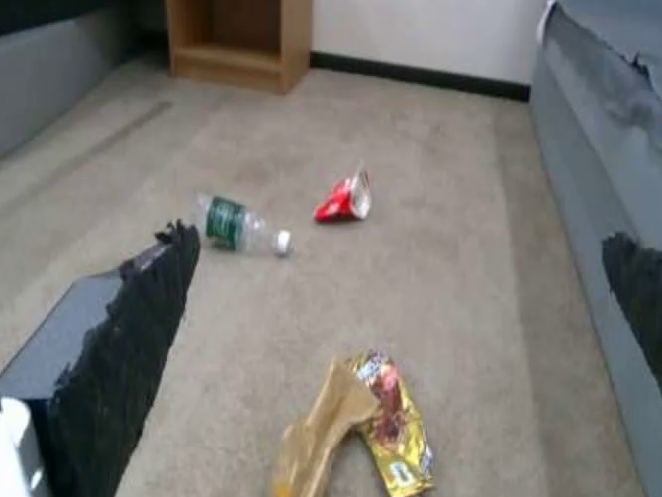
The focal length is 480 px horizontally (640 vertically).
<question>Which is further into the scene, the tan wrapper seen at 313,455 or the red-and-white packet seen at 342,201? Answer in a sentence.</question>
<answer>My answer is the red-and-white packet.</answer>
<question>From where the camera stands, is the yellow wrapper seen at 398,432 or pixel 383,290 closer? Answer in a sentence.</question>
<answer>The yellow wrapper seen at 398,432 is nearer.</answer>
<question>Guess how far pixel 42,97 is from the lens. Round it. Tell me briefly.</question>
<answer>About 121 centimeters from the camera.</answer>
<question>is the camera less than 20 centimeters away from pixel 656,496
True or false?</question>
<answer>False</answer>
